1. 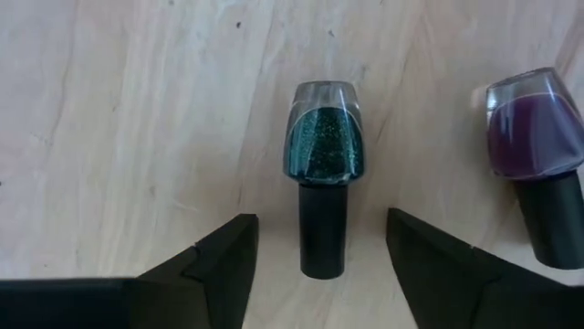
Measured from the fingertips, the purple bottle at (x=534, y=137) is 7.2 cm away.
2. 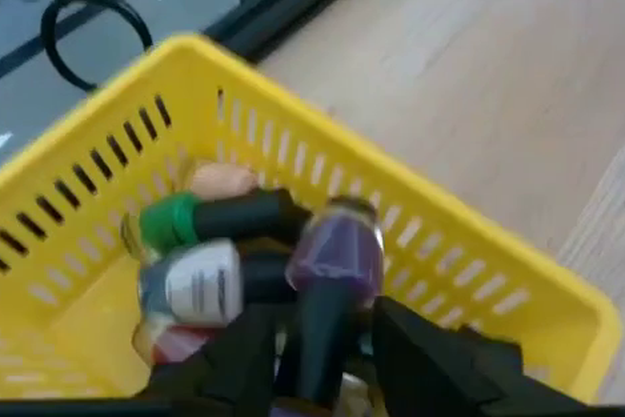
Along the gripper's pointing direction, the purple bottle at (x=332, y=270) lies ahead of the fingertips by 1.1 cm.
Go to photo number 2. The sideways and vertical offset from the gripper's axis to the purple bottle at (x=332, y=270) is 0.4 cm right and 0.6 cm up.
